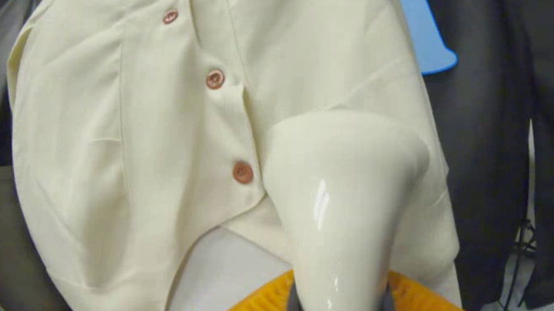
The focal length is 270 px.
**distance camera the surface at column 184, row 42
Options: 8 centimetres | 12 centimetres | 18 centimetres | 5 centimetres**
18 centimetres

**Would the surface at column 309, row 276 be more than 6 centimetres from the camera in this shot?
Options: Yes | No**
Yes

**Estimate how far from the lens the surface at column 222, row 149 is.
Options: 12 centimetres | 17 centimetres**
17 centimetres

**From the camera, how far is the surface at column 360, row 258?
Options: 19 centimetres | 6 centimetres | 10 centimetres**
10 centimetres

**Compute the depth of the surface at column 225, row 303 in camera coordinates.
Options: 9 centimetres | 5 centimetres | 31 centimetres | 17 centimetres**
17 centimetres

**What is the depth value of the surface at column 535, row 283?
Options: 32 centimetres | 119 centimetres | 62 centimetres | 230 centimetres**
62 centimetres

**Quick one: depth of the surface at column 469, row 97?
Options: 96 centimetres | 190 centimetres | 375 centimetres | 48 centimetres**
48 centimetres

